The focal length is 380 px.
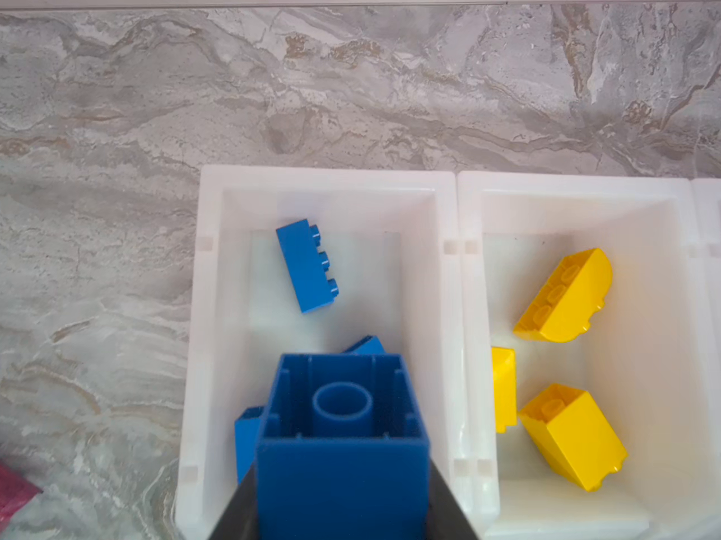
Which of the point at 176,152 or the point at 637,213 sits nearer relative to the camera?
the point at 637,213

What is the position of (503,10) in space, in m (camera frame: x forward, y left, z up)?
(0.292, -0.111, 0.191)

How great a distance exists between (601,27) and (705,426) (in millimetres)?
276

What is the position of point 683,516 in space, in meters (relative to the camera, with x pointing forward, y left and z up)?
(0.194, -0.155, -0.111)

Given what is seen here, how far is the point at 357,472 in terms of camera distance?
70 mm

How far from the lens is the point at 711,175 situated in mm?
291

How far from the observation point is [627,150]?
0.939ft

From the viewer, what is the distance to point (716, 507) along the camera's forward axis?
179mm

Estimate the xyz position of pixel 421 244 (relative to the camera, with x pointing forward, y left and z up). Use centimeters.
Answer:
(20.5, -3.2, 1.3)

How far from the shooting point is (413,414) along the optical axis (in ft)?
0.265

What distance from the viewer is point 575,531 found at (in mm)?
201

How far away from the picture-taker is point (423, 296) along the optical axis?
199mm

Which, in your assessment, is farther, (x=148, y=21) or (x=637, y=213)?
(x=148, y=21)

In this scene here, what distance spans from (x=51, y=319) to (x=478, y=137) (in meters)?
0.303

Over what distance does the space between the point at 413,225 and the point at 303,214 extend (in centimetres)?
6.3

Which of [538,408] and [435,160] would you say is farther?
[435,160]

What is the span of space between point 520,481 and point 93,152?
13.23 inches

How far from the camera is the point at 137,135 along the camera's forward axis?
245 mm

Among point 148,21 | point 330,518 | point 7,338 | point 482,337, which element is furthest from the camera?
point 148,21

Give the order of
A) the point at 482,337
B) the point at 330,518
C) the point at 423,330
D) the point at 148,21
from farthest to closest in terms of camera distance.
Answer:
the point at 148,21 → the point at 423,330 → the point at 482,337 → the point at 330,518

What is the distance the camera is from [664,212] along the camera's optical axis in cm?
19.8

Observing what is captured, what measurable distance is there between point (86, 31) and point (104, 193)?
0.376 ft

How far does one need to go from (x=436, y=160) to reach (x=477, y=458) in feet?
0.589
